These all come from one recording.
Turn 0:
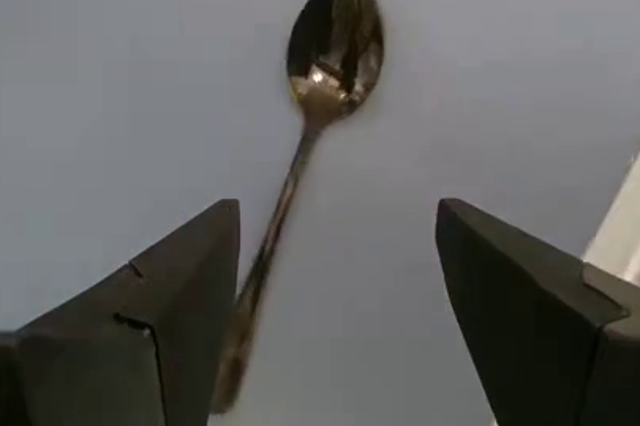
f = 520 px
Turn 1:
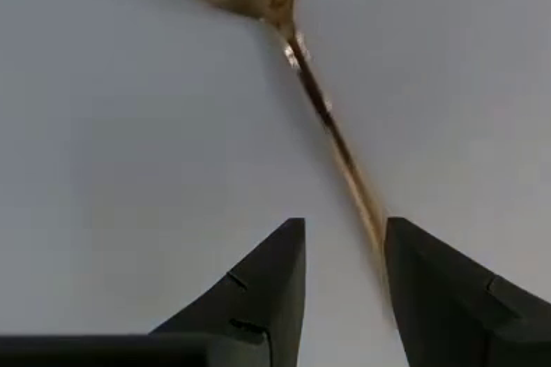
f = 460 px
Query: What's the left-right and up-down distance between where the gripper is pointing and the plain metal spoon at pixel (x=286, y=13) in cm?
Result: 1.8 cm to the left, then 5.2 cm up
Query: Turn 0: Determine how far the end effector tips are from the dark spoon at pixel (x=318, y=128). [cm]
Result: about 10.0 cm
